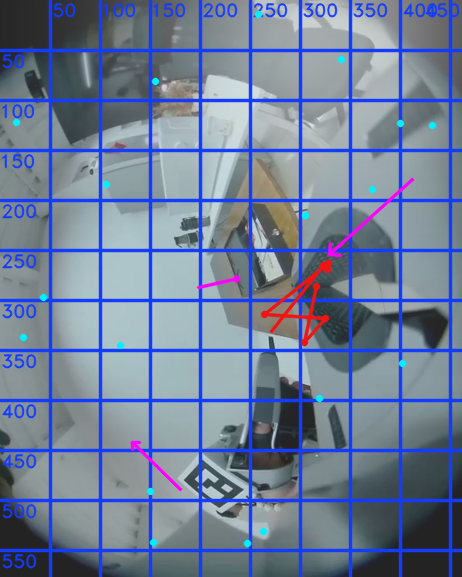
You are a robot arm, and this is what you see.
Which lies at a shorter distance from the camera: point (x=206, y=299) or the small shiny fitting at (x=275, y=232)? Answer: The small shiny fitting at (x=275, y=232) is nearer the lens.
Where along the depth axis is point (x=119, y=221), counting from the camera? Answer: 43.5 inches from the camera.
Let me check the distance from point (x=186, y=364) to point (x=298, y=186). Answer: The distance is about 69.6 inches.
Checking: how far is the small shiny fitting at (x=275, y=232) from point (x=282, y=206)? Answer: Estimated: 2.9 inches.
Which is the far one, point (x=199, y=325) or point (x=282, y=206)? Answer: Point (x=199, y=325) is more distant.
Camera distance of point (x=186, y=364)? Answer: Around 41.6 inches.
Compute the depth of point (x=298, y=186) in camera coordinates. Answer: It's roughly 35.6 inches from the lens.
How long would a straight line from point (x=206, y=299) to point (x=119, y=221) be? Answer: Straight line: 47.4 inches.
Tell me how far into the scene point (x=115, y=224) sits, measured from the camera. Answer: I'd estimate 42.9 inches.
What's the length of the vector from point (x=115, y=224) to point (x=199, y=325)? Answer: Around 52.4 inches.
